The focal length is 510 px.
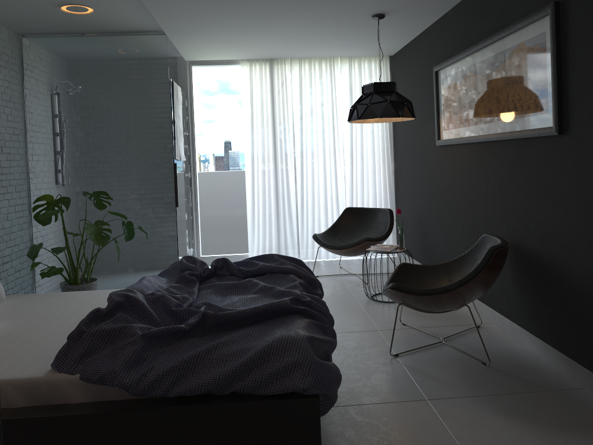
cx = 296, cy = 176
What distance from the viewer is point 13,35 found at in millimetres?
4778

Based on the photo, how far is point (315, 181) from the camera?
20.7 feet

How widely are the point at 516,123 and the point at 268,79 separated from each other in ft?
11.7

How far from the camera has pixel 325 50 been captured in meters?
5.80

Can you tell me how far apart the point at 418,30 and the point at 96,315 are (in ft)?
13.4

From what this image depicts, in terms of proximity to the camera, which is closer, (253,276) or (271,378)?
(271,378)

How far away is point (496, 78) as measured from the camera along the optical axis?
3.55m

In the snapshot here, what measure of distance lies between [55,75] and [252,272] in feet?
10.5

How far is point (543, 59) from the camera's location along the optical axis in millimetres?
2953

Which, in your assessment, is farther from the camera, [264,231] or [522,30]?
[264,231]

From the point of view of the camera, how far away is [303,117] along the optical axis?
6301mm

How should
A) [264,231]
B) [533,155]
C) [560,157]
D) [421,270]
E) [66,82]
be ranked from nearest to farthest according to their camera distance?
[560,157] < [533,155] < [421,270] < [66,82] < [264,231]

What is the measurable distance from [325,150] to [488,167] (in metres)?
2.78

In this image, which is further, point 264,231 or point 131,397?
point 264,231

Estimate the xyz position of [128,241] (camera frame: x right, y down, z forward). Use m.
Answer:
(-1.65, 0.64, 5.05)

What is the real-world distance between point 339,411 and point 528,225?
1.66 metres

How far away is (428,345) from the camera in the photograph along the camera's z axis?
3341 millimetres

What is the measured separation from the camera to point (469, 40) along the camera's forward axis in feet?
13.0

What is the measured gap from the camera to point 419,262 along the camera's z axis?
5492mm

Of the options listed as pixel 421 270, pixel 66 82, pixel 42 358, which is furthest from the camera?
pixel 66 82

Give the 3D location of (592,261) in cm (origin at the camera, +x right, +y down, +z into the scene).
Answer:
(150, 43, 260)

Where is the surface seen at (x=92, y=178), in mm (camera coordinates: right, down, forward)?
(-1997, 13, 5003)

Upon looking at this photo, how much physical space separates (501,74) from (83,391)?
3.07 meters
